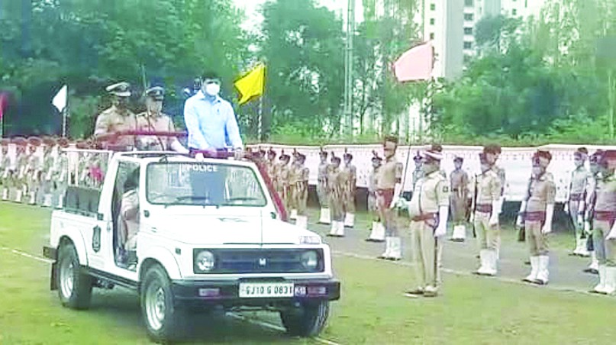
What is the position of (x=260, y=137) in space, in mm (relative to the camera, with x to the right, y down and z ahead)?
(-1678, -1231, 45250)

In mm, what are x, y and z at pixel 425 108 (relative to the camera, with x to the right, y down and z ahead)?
(5939, -3220, 64500)

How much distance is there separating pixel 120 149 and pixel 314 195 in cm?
2288

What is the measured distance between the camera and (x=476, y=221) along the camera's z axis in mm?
19719

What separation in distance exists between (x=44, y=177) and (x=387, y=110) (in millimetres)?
35932

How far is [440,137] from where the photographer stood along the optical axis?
120ft

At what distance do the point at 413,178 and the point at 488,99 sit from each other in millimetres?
24464

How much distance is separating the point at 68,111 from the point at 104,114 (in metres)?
44.0

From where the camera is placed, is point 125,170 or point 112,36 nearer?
point 125,170

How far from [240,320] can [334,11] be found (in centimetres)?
5897

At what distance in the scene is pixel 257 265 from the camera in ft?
38.4

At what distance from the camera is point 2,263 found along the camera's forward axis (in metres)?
19.1

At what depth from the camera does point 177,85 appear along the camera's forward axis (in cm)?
5822

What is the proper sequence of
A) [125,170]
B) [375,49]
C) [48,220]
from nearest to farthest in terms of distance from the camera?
[125,170], [48,220], [375,49]

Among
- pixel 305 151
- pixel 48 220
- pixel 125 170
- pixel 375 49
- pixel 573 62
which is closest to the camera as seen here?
pixel 125 170

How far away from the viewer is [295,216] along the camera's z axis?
29.1m

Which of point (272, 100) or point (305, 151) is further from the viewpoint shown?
point (272, 100)

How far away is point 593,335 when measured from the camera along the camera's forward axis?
1306cm

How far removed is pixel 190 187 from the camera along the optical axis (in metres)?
12.9

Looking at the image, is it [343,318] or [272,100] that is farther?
[272,100]

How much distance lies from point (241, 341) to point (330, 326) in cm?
134

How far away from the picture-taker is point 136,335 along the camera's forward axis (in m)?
12.5

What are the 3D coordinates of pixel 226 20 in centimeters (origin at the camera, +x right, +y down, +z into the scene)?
(-475, -886, 7425)
